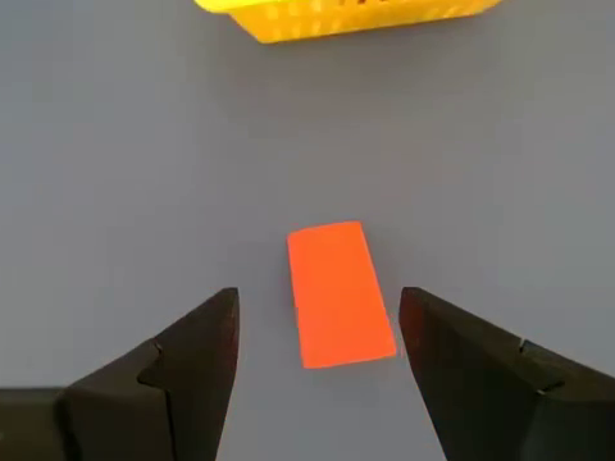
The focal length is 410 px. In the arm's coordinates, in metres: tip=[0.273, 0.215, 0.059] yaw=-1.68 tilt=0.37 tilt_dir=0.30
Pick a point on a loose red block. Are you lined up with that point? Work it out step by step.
Loose red block: at (340, 293)
Where the gripper would land: (326, 284)
Error right in the image ~ 0.004 m
Error up in the image ~ -0.003 m
Image right, in the arm's axes = (cos(yaw), sin(yaw)) = (cos(-1.68), sin(-1.68)) = (-0.109, -0.994)
Image up, in the arm's axes = (-sin(yaw), cos(yaw)) = (0.994, -0.109)
Move = error right * image right + error up * image up = 0.004 * (-0.109, -0.994) + (-0.003) * (0.994, -0.109) = (-0.003, -0.004) m
New position = tip + move = (0.273, 0.215) + (-0.003, -0.004) = (0.270, 0.211) m
Distance to move = sqrt((-0.003)**2 + (-0.004)**2) = 0.005 m
Lined up (within 0.02 m)? 0.005 < 0.02, so yes
